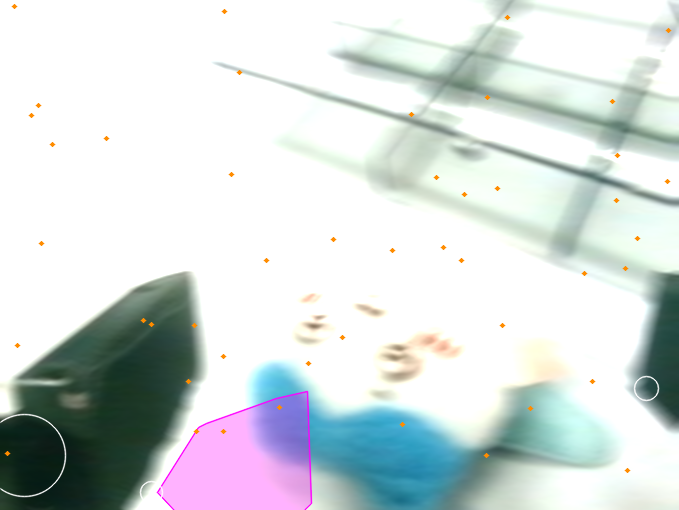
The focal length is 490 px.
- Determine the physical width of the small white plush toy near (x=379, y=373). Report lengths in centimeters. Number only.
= 6.0
